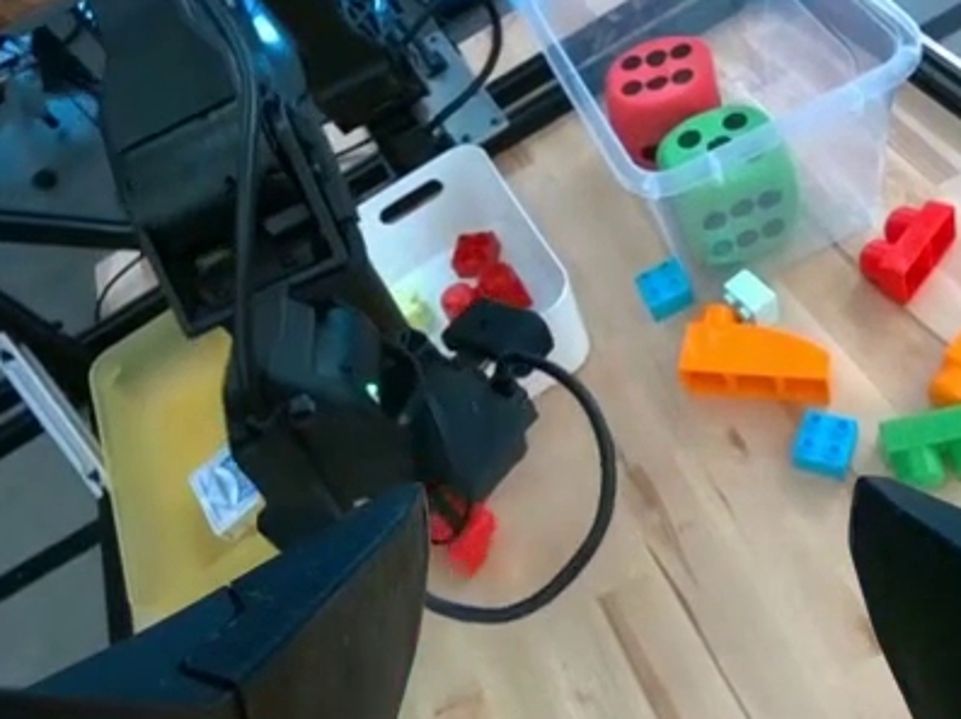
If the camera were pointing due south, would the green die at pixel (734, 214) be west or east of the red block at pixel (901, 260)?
east

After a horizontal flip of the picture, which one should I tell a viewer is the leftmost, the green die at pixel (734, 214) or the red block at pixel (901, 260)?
the red block

